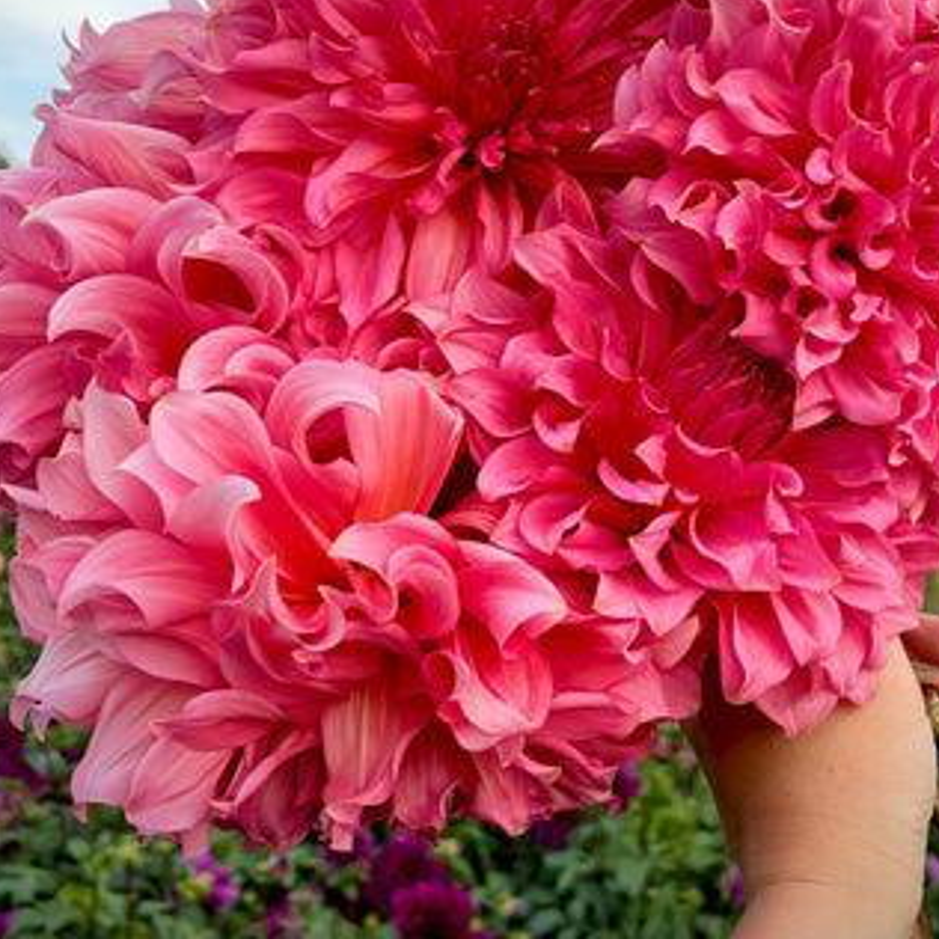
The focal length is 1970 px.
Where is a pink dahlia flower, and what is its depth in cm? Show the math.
Position in the image: (310, 619)
Edges: (19, 518), (649, 732)
Size in the image = √((649 - 19)² + (732 - 518)²) = 665 px
True size ≈ 18.1 cm
Distance = focal length × true size / size in the image = 1970 × 18.1 / 665 = 53.6 cm
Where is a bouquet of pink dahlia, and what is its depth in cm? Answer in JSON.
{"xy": [554, 268], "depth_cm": 56.4}
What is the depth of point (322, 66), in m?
0.587
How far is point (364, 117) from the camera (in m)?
0.585
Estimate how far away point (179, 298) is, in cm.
56.8
